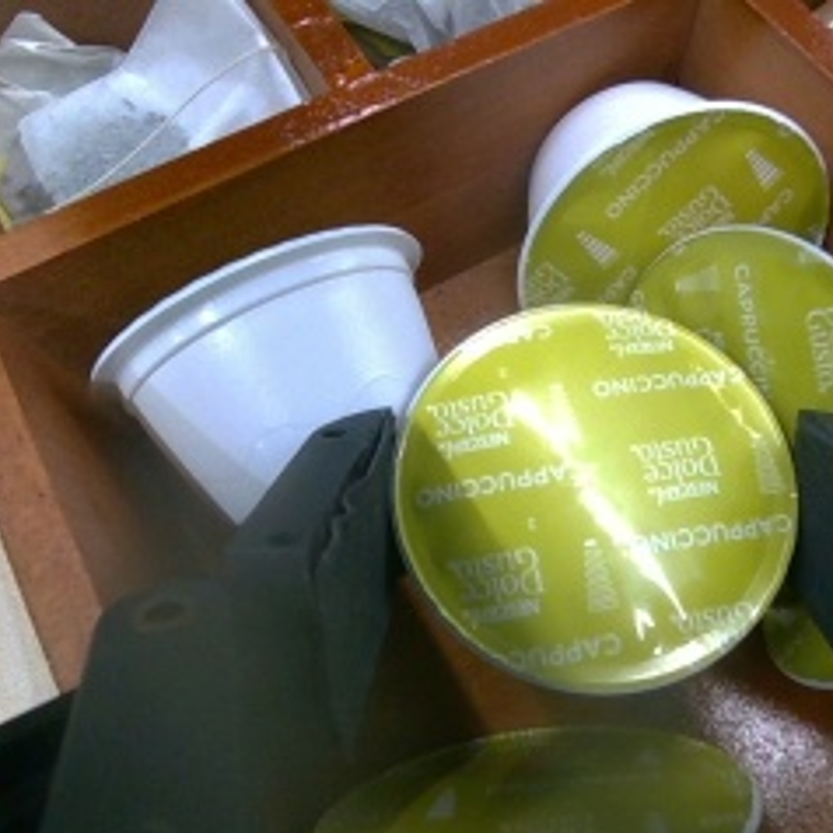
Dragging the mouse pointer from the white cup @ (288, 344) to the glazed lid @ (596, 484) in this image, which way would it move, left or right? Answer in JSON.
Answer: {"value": "right"}
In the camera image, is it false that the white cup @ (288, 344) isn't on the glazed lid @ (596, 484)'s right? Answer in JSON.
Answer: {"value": "no"}
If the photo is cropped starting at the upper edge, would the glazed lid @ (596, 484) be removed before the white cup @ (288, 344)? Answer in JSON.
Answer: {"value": "no"}
